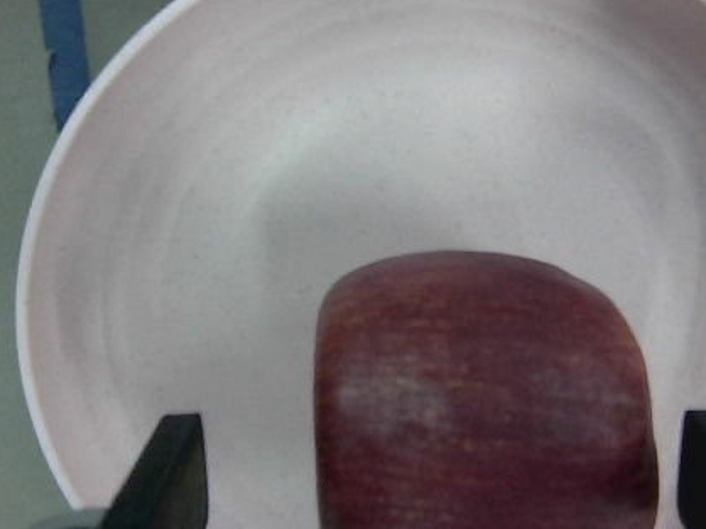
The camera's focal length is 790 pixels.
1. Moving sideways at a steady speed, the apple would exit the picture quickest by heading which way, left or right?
right
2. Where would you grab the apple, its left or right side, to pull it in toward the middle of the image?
left
